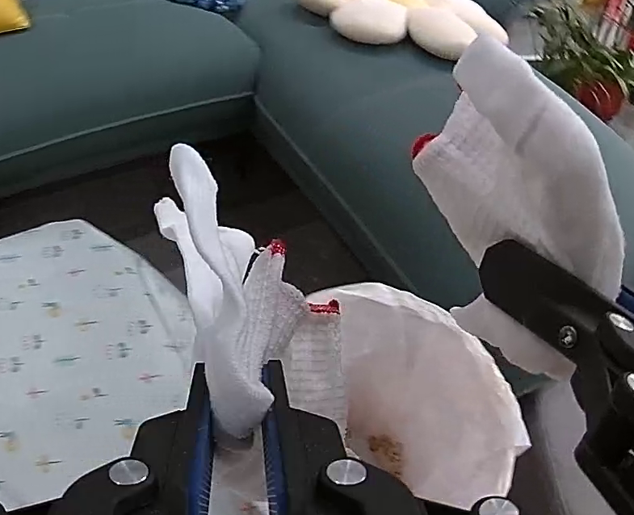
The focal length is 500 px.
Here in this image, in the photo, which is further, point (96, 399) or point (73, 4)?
point (73, 4)

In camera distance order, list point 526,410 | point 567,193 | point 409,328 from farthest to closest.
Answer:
point 526,410 > point 409,328 > point 567,193

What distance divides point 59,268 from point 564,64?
5.681 feet

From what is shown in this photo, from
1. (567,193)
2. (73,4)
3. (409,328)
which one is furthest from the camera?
(73,4)

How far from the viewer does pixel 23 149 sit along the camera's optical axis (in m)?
0.722

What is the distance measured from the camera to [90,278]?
440 millimetres

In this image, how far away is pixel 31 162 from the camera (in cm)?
75.3

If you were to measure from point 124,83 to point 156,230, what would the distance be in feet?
1.223

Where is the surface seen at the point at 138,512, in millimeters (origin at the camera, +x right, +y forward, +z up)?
(-28, 70, -42)

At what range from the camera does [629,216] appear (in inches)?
32.29

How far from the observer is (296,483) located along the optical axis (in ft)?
0.260

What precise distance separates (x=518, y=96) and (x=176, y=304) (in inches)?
16.18

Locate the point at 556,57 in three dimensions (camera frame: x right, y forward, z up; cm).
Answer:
(90.0, 157.0, 70.9)

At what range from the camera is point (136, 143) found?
88.5 centimetres

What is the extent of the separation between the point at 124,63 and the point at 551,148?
86.3 cm

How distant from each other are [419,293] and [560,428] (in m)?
0.300

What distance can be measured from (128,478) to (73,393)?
341 millimetres

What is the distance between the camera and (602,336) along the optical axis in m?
0.092

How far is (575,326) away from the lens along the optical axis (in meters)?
0.102

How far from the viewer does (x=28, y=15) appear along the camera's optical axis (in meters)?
0.834

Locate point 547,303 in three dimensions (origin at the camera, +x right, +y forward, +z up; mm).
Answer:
(56, 111, -11)

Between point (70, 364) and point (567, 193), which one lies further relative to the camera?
point (70, 364)
